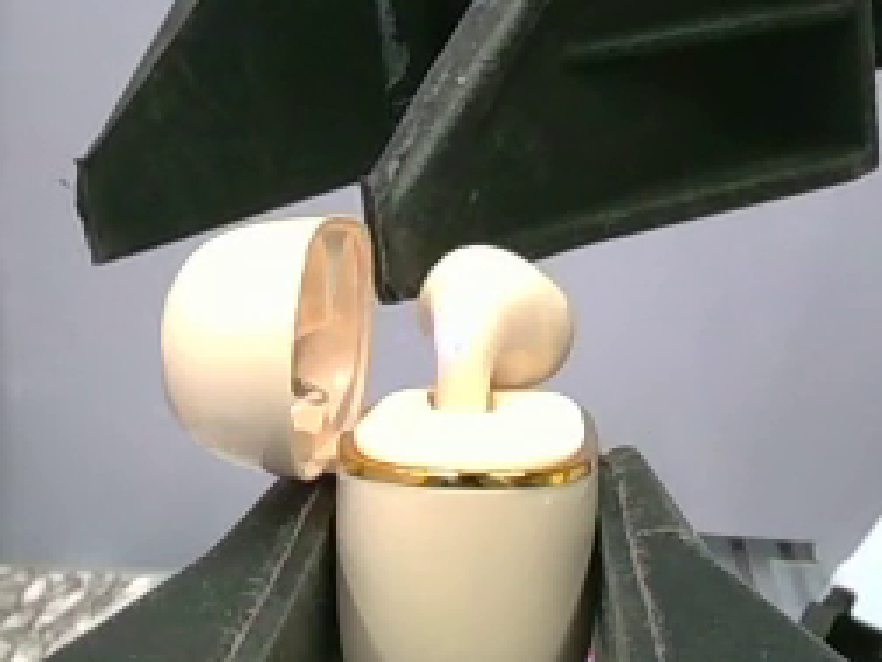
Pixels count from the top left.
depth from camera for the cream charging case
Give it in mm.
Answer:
118 mm
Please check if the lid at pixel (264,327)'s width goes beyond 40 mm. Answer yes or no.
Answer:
no
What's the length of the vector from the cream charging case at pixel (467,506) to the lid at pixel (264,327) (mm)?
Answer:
24 mm
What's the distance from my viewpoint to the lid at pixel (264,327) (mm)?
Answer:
123 mm
